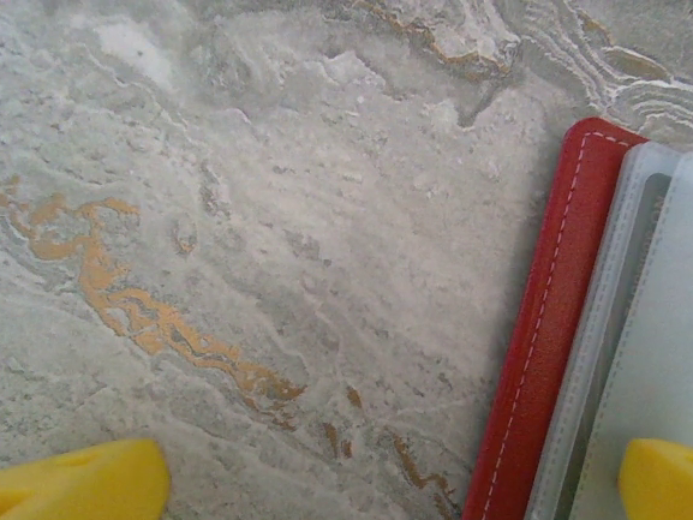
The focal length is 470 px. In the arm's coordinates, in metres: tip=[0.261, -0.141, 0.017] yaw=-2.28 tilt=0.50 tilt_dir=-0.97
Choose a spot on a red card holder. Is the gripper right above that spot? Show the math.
Red card holder: at (596, 144)
Spot straight below the gripper: (384, 456)
Gap right in the image ≈ 0.042 m
Gap up in the image ≈ 0.063 m
Image right, in the arm's axes = (cos(yaw), sin(yaw)) = (cos(-2.28), sin(-2.28)) = (-0.651, -0.759)
Image up, in the arm's axes = (-sin(yaw), cos(yaw)) = (0.759, -0.651)
Move = gap right × image right + gap up × image up = 0.042 × (-0.651, -0.759) + 0.063 × (0.759, -0.651) = (0.020, -0.073) m
New position = tip + move = (0.261, -0.141) + (0.020, -0.073) = (0.281, -0.214) m
Distance to move = √(0.020² + (-0.073)²) = 0.076 m
Lined up (within 0.02 m)? 0.076 ≥ 0.02, so no
